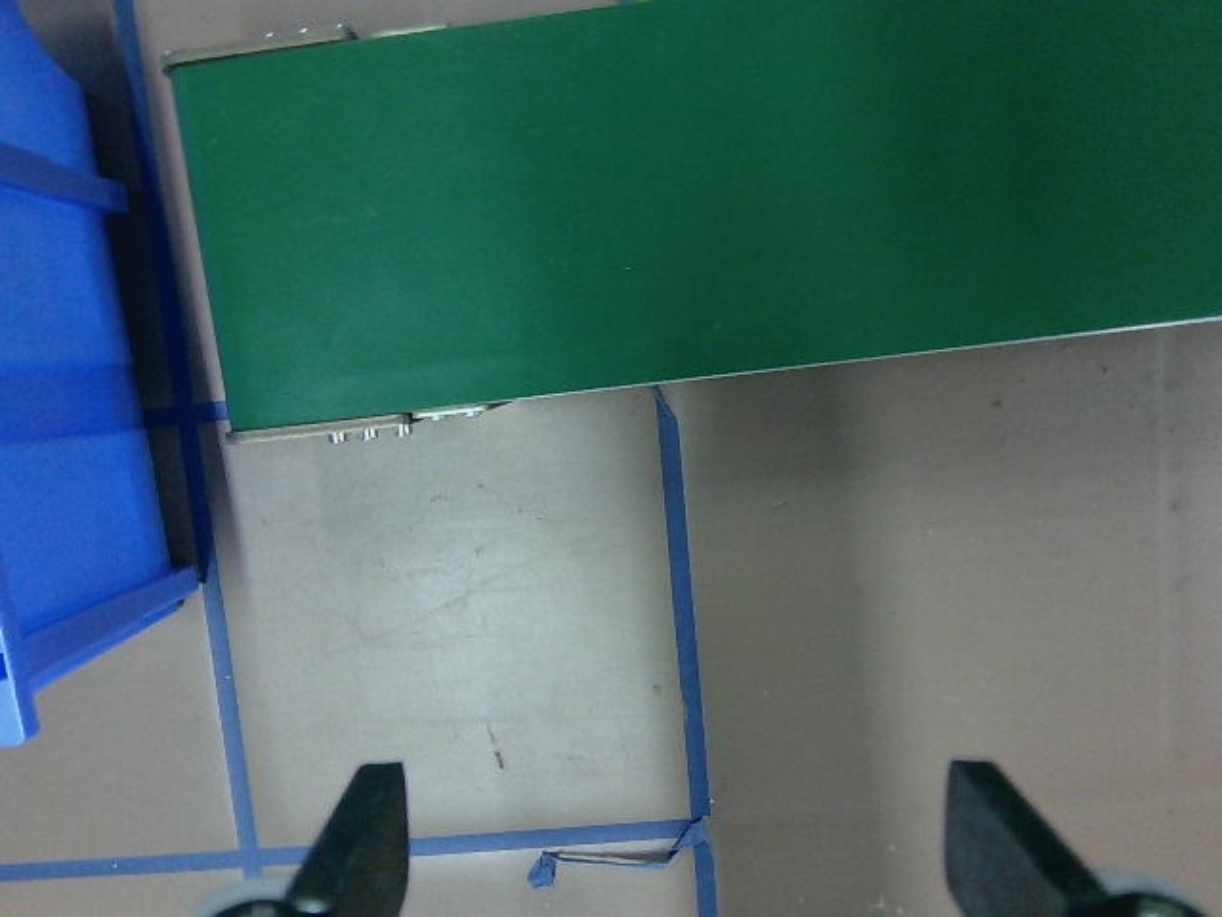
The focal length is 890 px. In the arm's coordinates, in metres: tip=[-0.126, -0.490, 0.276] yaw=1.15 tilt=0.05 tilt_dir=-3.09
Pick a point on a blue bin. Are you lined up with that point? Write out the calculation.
Blue bin: pixel (86, 574)
Going straight down, the gripper lands at: (659, 538)
Offset right in the image: about -0.247 m
Offset up in the image: about -0.001 m
Image right, in the arm's axes = (cos(yaw), sin(yaw)) = (cos(1.15), sin(1.15)) = (0.408, 0.913)
Image up, in the arm's axes = (-sin(yaw), cos(yaw)) = (-0.913, 0.408)
Move = offset right * image right + offset up * image up = -0.247 * (0.408, 0.913) + (-0.001) * (-0.913, 0.408) = (-0.100, -0.226) m
Target = tip + move = (-0.126, -0.490) + (-0.100, -0.226) = (-0.226, -0.716) m
Length of the move = sqrt((-0.100)^2 + (-0.226)^2) = 0.247 m
Lined up (within 0.02 m)? 0.247 >= 0.02, so no
